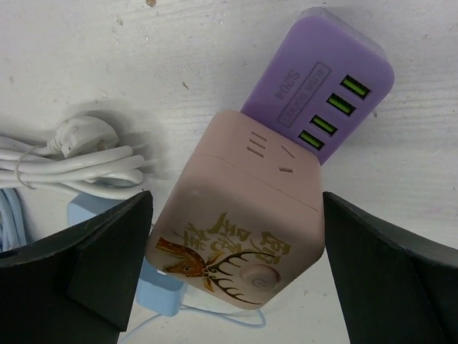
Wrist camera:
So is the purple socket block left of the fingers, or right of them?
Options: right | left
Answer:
right
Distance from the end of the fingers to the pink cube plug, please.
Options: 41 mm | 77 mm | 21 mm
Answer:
41 mm
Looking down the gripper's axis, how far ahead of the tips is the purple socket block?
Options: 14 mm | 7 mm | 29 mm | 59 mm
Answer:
29 mm
